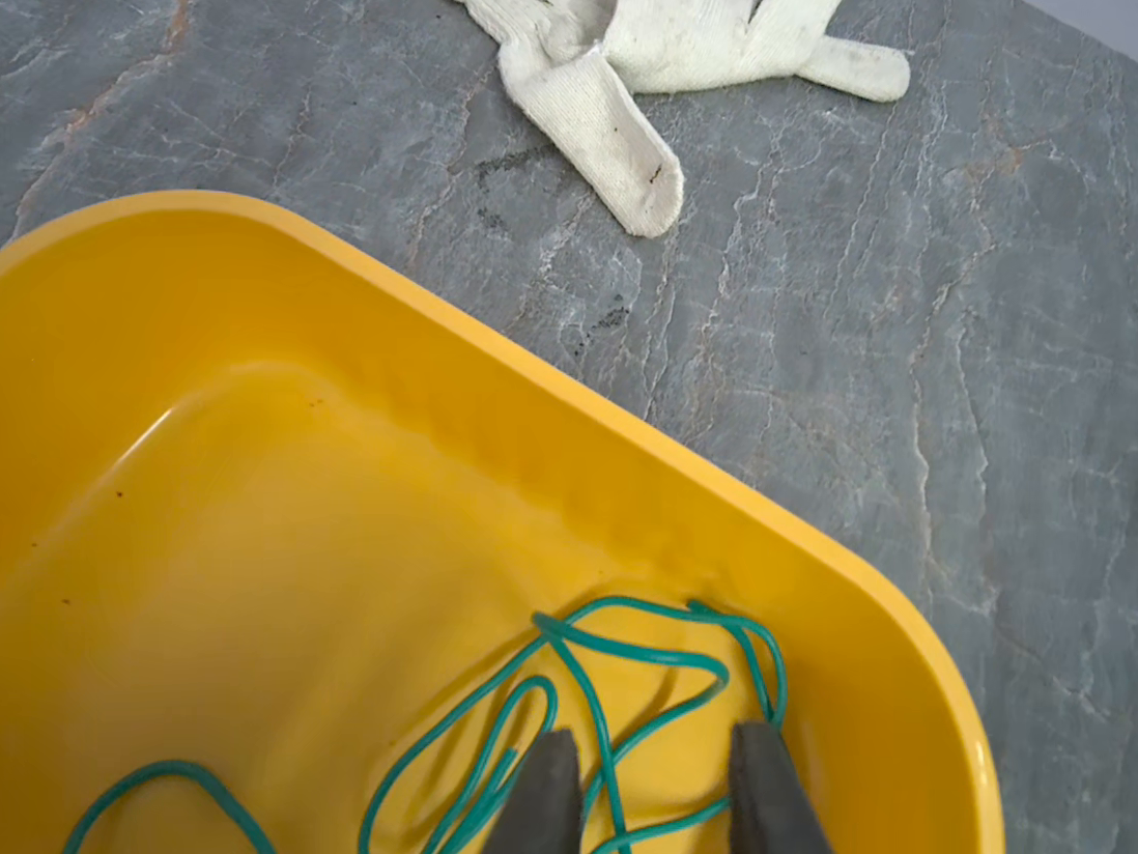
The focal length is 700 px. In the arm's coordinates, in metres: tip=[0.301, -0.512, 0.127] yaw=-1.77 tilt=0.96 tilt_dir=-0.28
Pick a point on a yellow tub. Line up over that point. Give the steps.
Yellow tub: pixel (387, 277)
Going straight down, the gripper lands at: (590, 777)
Error right in the image ≈ -0.055 m
Error up in the image ≈ 0.098 m
Image right, in the arm's axes = (cos(yaw), sin(yaw)) = (cos(-1.77), sin(-1.77)) = (-0.198, -0.980)
Image up, in the arm's axes = (-sin(yaw), cos(yaw)) = (0.980, -0.198)
Move = error right × image right + error up × image up = -0.055 × (-0.198, -0.980) + 0.098 × (0.980, -0.198) = (0.107, 0.034) m
Target = tip + move = (0.301, -0.512) + (0.107, 0.034) = (0.408, -0.478) m
Distance to move = √(0.107² + 0.034²) = 0.112 m
Lined up to begin with (within 0.02 m)? 0.112 ≥ 0.02, so no
